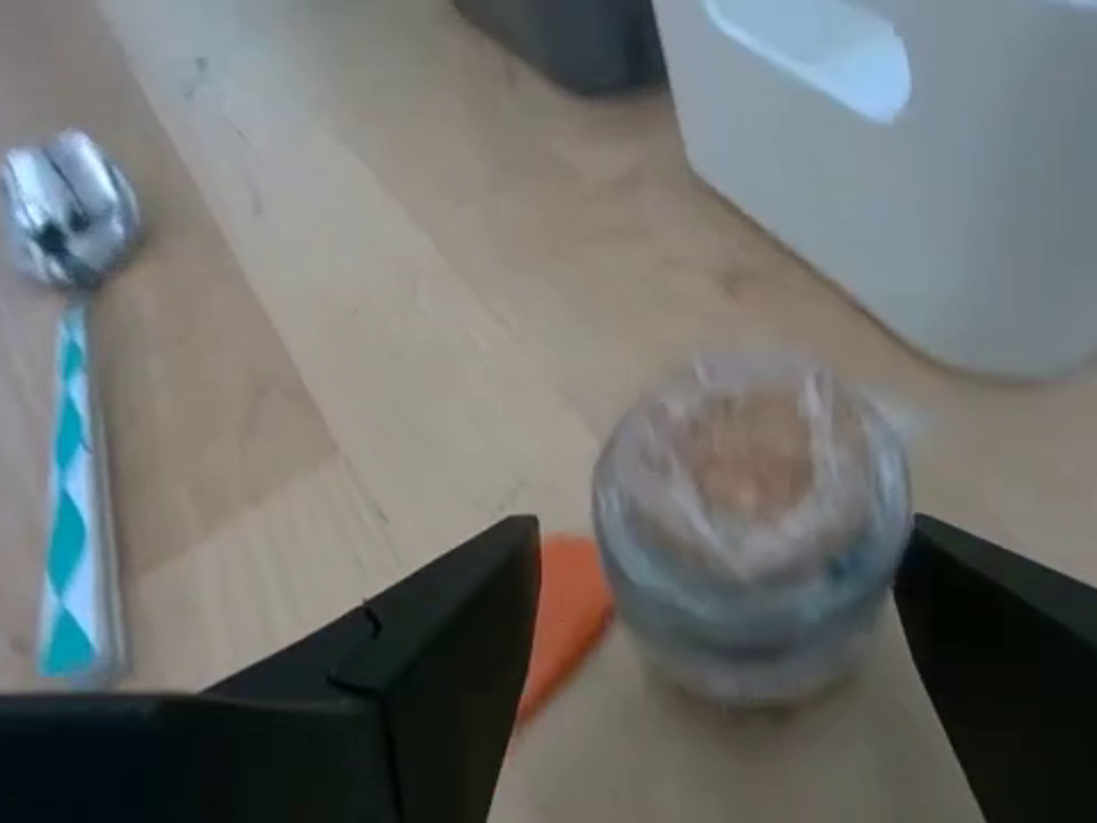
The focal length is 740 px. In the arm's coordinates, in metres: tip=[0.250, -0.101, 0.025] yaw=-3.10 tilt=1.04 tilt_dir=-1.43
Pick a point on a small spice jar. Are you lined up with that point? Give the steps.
Small spice jar: pixel (753, 531)
Going straight down, the gripper lands at: (713, 540)
Gap right in the picture ≈ 0.005 m
Gap up in the picture ≈ -0.013 m
Picture right, in the arm's axes = (cos(yaw), sin(yaw)) = (cos(-3.10), sin(-3.10)) = (-0.999, -0.042)
Picture up, in the arm's axes = (-sin(yaw), cos(yaw)) = (0.042, -0.999)
Move = gap right × picture right + gap up × picture up = 0.005 × (-0.999, -0.042) + (-0.013) × (0.042, -0.999) = (-0.006, 0.013) m
New position = tip + move = (0.250, -0.101) + (-0.006, 0.013) = (0.244, -0.088) m
Distance to move = √((-0.006)² + 0.013²) = 0.014 m
Lined up (within 0.02 m)? 0.014 < 0.02, so yes
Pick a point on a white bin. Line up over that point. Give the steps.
White bin: pixel (1050, 158)
Going straight down, the gripper lands at: (713, 540)
Gap right in the picture ≈ 0.053 m
Gap up in the picture ≈ 0.040 m
Picture right, in the arm's axes = (cos(yaw), sin(yaw)) = (cos(-3.10), sin(-3.10)) = (-0.999, -0.042)
Picture up, in the arm's axes = (-sin(yaw), cos(yaw)) = (0.042, -0.999)
Move = gap right × picture right + gap up × picture up = 0.053 × (-0.999, -0.042) + 0.040 × (0.042, -0.999) = (-0.051, -0.042) m
New position = tip + move = (0.250, -0.101) + (-0.051, -0.042) = (0.199, -0.143) m
Distance to move = √((-0.051)² + (-0.042)²) = 0.066 m
Lined up before the move (within 0.02 m)? 0.066 ≥ 0.02, so no
